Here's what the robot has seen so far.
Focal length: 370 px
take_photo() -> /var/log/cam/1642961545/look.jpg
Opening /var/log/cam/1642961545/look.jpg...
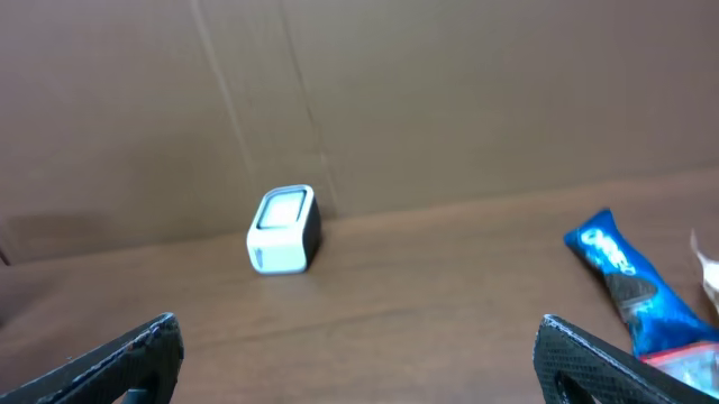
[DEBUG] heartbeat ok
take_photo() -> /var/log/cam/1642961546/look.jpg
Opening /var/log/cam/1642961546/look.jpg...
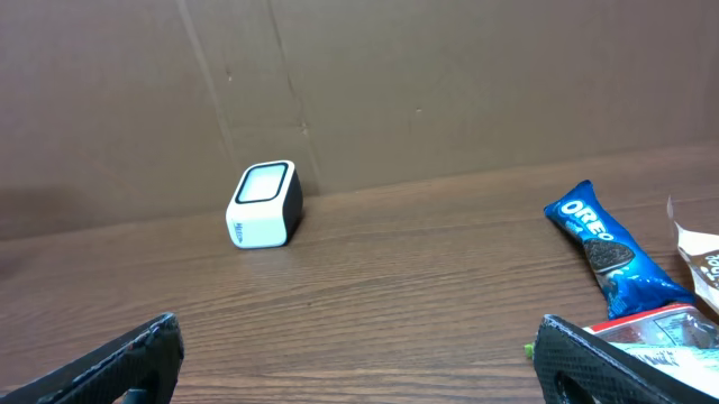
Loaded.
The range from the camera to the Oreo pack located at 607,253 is 12.7 inches.
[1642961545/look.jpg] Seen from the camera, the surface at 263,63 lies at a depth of 24.0 inches.
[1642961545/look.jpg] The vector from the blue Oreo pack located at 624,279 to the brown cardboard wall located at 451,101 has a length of 14.3 inches.
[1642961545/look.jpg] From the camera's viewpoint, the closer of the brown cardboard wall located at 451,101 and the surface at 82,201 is the brown cardboard wall located at 451,101.
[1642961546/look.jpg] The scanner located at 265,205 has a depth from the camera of 20.5 inches.
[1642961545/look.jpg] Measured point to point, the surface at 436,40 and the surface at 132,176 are 24.8 inches apart.
